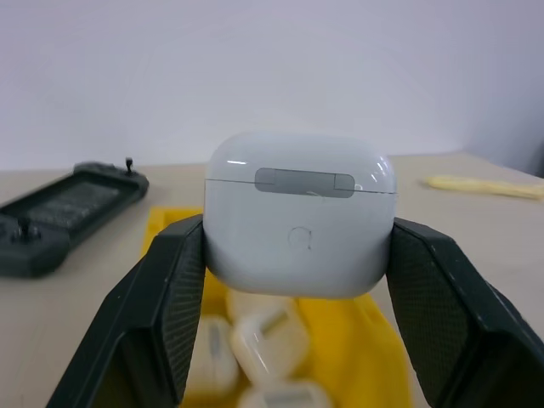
The point at (359, 195) lies at a distance from the case seen at (299, 213) of about 1.6 cm.
Looking through the camera, the case seen at (299, 213) is about 8.6 cm away.
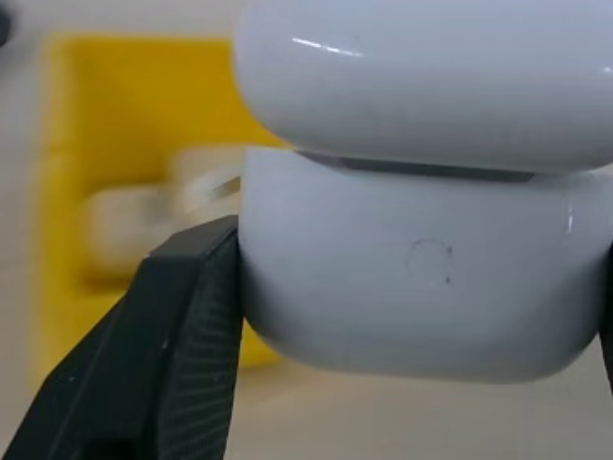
The point at (568, 351) lies at a distance from the white case seen at (432, 245) of about 2.4 cm.
Looking through the camera, the white case seen at (432, 245) is about 8.2 cm away.
